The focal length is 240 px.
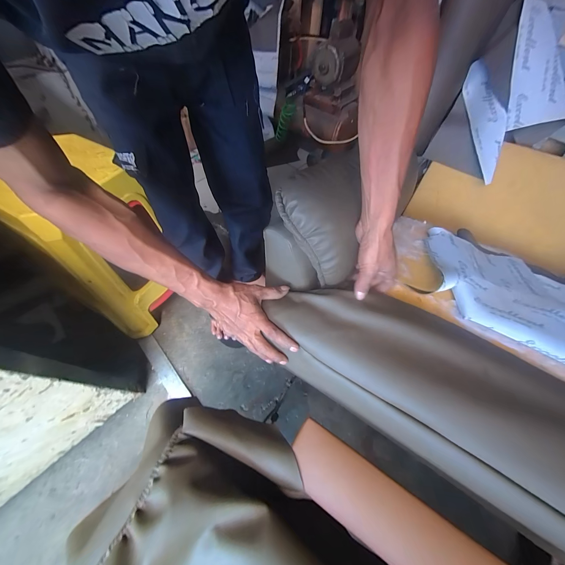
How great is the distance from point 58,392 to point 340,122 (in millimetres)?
1359

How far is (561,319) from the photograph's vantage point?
0.442 meters

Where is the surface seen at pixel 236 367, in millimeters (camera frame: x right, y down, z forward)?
(-151, 280, 793)

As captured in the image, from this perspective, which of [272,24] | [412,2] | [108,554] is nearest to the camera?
[412,2]

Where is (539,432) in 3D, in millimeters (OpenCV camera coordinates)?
(355, 207, 332)

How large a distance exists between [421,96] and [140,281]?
3.375ft

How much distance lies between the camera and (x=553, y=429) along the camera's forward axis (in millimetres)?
334

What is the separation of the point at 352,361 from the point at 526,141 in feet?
2.479

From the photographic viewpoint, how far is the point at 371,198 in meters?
0.348

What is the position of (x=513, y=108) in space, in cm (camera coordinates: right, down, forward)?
(56.4, -42.4, 58.6)

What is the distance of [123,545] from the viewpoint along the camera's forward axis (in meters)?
0.282

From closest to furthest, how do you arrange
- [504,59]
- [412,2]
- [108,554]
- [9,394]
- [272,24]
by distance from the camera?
[412,2] → [108,554] → [9,394] → [504,59] → [272,24]

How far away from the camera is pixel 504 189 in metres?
0.664

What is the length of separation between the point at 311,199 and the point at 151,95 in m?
0.330

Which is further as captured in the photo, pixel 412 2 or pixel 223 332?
pixel 223 332

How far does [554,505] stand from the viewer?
0.987 ft

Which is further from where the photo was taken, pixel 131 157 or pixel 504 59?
pixel 504 59

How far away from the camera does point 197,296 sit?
0.395 m

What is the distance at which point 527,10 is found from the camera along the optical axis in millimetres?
525

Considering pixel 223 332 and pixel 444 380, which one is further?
pixel 223 332

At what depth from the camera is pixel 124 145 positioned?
43.0 centimetres

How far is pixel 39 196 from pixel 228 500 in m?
0.423

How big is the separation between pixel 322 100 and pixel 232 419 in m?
1.310
